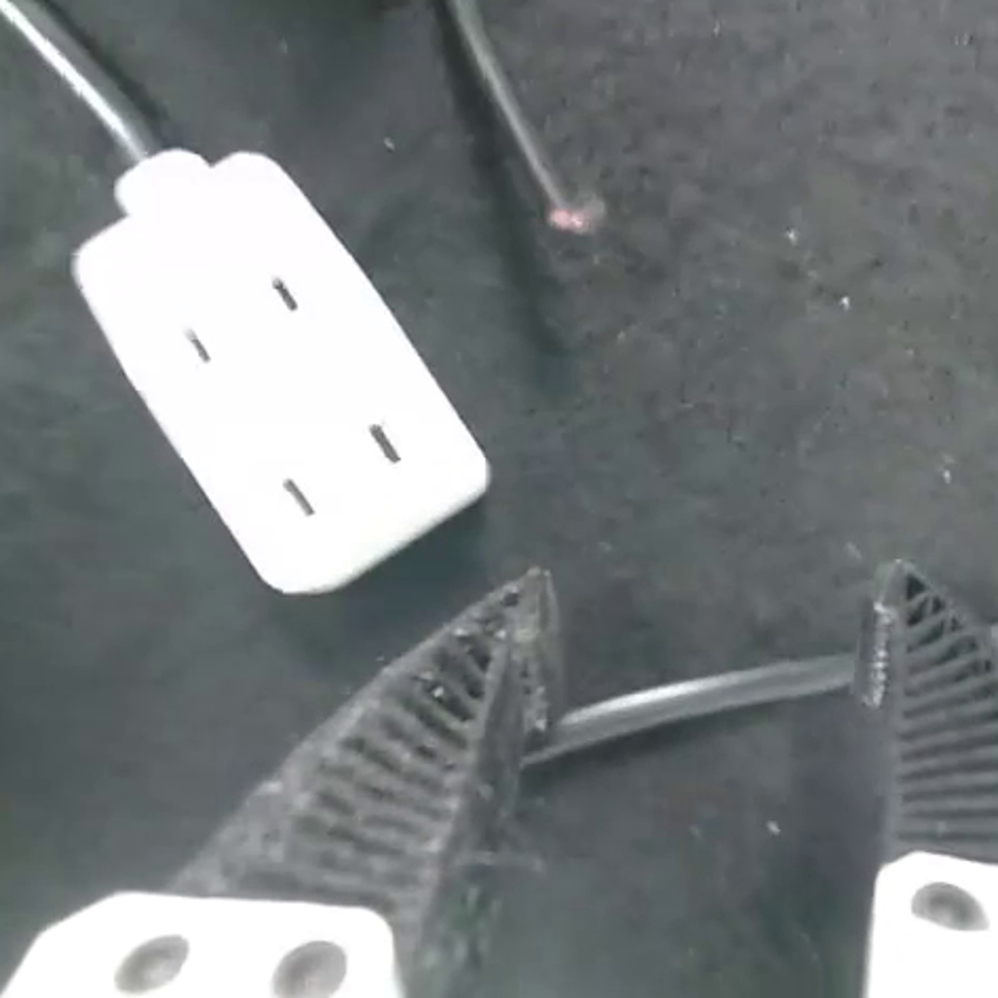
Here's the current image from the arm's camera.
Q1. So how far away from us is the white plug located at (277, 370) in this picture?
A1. 11.8 cm

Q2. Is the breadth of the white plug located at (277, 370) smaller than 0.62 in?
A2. no

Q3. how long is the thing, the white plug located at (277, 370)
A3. 5.8 cm

